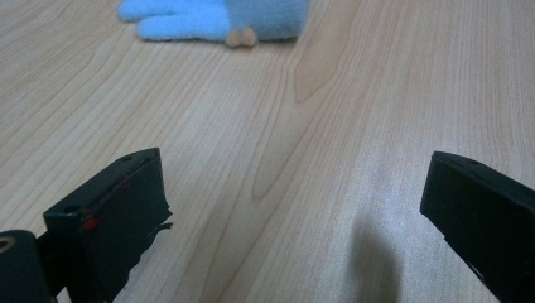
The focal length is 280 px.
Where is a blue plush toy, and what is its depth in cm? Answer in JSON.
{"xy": [239, 22], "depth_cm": 16.2}
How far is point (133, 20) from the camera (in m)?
0.18
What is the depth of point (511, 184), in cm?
6.5
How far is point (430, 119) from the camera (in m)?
0.14
